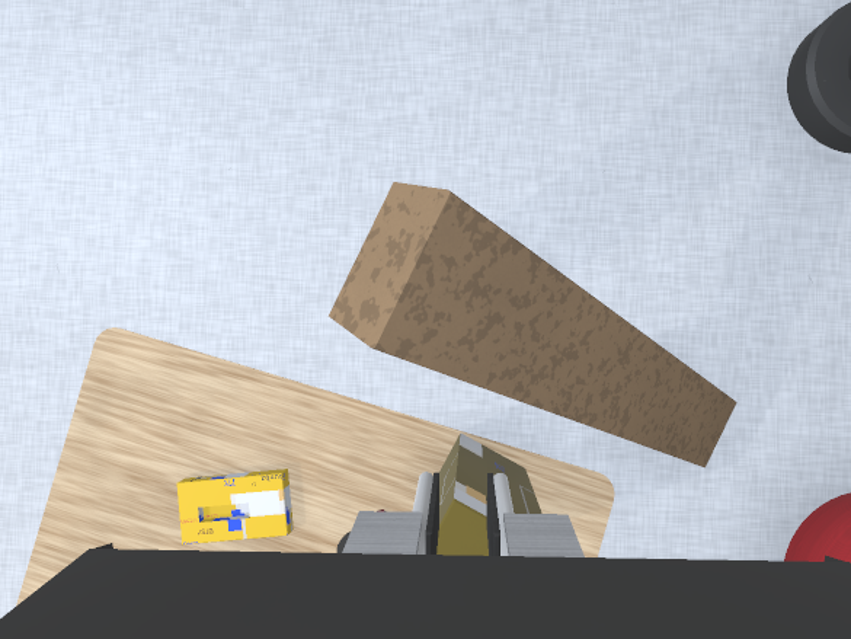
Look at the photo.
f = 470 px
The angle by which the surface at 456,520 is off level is 0 degrees.
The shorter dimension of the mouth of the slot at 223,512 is 0.4 in.
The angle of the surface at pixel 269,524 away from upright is 90 degrees.
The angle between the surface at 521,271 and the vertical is 47 degrees.
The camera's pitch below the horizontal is 84 degrees.
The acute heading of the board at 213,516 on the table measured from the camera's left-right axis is 6 degrees.
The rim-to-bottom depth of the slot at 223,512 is 0.2 in.
